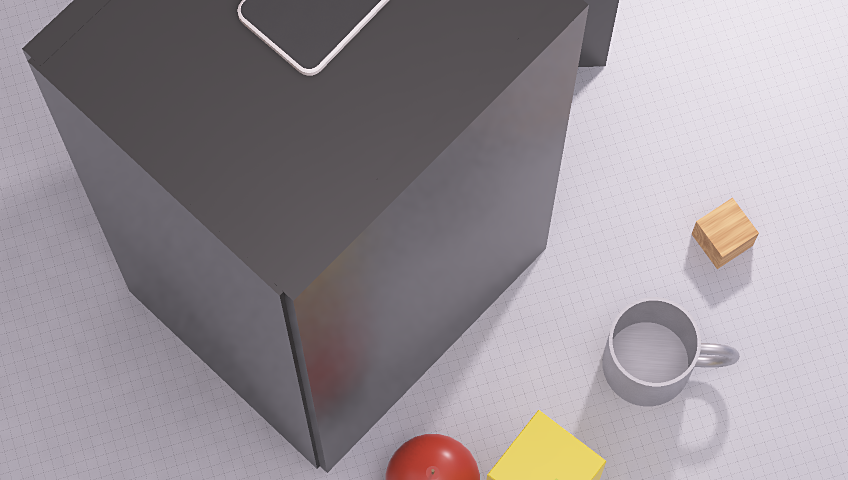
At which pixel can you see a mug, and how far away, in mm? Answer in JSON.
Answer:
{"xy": [657, 351], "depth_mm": 2088}

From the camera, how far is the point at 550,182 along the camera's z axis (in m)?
1.912

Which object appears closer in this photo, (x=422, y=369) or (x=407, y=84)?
(x=407, y=84)

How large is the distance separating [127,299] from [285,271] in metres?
0.609

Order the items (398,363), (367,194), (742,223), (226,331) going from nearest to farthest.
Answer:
(367,194), (226,331), (398,363), (742,223)

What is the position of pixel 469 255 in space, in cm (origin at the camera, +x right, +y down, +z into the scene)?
(3.6, 1.2, 186.4)

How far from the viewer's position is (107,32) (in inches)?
61.75

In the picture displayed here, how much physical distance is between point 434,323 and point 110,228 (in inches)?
10.88

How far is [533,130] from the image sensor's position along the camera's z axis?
171.9 centimetres

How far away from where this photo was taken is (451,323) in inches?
79.33

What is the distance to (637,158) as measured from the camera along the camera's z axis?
2143 millimetres

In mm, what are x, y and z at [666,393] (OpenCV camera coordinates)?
(207, 131, 2038)

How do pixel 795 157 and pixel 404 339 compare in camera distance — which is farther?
pixel 795 157

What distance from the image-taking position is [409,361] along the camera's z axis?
6.521 ft

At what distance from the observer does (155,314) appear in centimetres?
209.1

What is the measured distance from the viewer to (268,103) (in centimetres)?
155.4

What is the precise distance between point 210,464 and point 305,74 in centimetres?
59.8

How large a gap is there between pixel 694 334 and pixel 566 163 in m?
0.213
